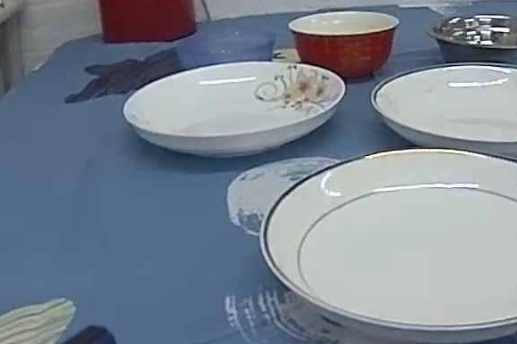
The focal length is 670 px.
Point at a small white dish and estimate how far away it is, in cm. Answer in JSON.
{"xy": [234, 108], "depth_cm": 58.8}
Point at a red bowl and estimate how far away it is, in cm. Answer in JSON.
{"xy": [353, 43], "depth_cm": 61.6}
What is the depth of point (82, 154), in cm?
52.4
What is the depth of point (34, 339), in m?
0.31
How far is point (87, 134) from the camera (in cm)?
56.4
